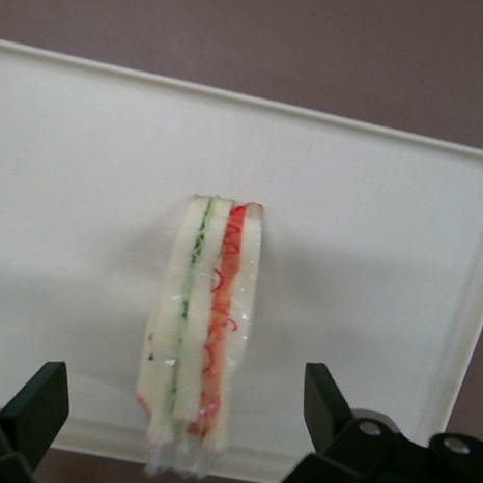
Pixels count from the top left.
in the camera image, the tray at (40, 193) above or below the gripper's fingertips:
above
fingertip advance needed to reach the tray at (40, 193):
11.2 centimeters
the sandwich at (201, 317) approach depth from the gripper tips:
4.4 centimeters
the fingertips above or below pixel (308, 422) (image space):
above
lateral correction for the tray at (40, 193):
left
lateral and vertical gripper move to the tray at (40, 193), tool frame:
left 10.4 centimeters and up 6.5 centimeters
